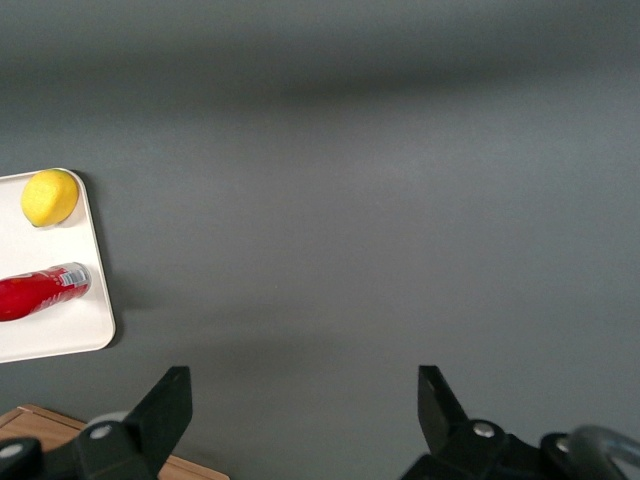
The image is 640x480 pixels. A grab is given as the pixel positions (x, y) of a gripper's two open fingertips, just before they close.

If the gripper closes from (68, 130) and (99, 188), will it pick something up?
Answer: No

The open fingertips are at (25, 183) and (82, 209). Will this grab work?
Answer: Yes

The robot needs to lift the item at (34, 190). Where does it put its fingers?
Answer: [[53, 230], [55, 166]]

